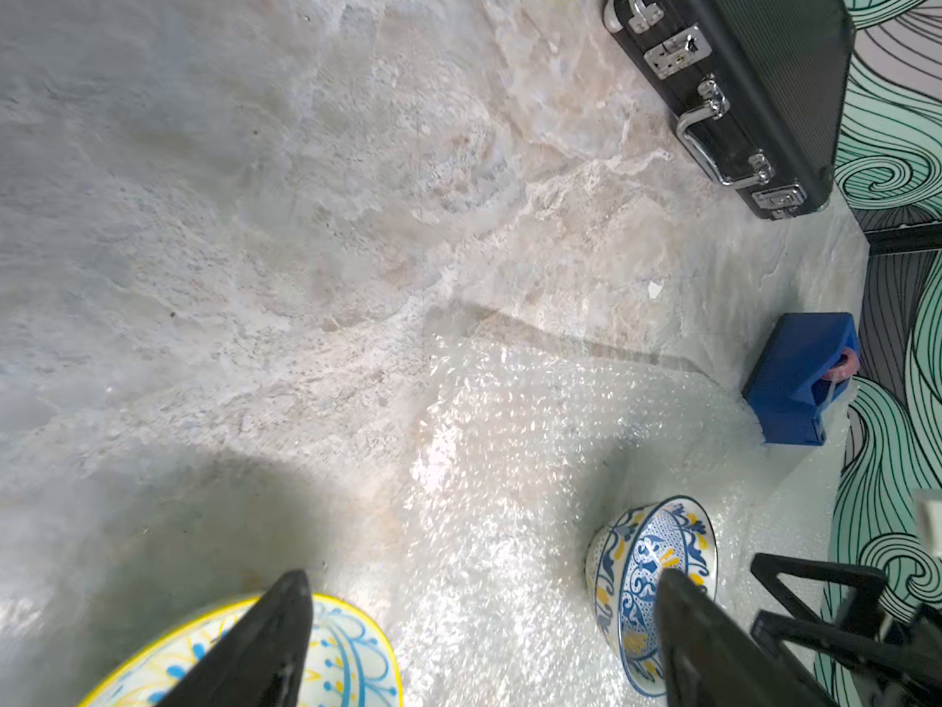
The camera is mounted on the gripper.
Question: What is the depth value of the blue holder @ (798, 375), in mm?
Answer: about 446 mm

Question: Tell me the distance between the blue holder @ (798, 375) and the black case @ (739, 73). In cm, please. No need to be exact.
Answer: about 29 cm

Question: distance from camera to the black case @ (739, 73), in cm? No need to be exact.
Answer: about 32 cm

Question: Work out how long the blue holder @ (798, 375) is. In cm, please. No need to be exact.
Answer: about 16 cm

